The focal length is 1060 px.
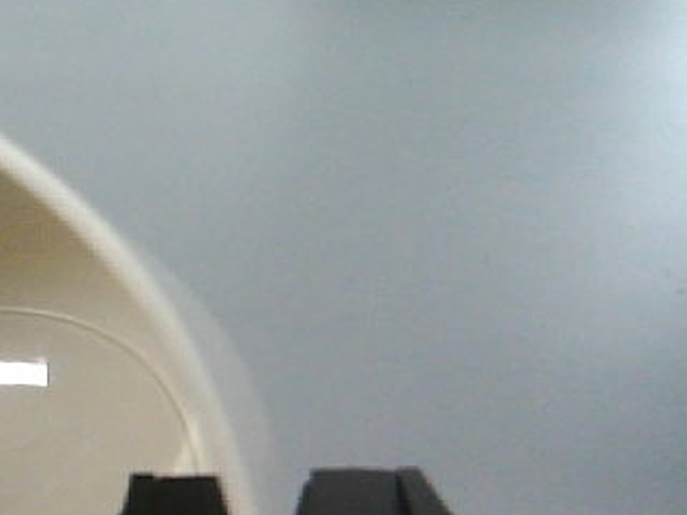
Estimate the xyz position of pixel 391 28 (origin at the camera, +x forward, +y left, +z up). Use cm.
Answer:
(190.2, -8.5, 40.8)

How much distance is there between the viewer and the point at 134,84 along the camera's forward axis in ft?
5.910

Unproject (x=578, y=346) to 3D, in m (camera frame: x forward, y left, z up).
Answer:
(1.357, -0.294, -0.112)

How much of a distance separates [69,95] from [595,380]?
1000 millimetres

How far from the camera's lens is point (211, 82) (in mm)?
1799

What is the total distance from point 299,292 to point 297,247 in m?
0.090

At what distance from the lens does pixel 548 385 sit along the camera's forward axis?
131.3 cm

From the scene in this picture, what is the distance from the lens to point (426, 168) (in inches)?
63.80

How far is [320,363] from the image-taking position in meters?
1.345

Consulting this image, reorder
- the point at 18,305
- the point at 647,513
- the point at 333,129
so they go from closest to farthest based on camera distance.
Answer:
the point at 18,305
the point at 647,513
the point at 333,129

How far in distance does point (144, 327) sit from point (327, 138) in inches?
60.48

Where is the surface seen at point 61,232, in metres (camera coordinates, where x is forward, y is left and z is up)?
(0.150, 0.040, 0.004)

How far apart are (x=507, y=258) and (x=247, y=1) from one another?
815 mm

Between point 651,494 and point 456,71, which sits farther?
point 456,71

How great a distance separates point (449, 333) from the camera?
4.524ft

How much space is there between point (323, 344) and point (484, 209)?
0.344m

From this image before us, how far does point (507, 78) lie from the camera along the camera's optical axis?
1783 mm

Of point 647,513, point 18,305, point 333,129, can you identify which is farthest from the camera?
point 333,129

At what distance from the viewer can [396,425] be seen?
127.4 centimetres

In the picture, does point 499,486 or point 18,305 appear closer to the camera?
point 18,305

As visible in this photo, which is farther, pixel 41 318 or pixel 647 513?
pixel 647 513

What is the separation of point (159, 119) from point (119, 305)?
1615 mm

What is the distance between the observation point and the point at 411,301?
55.93 inches
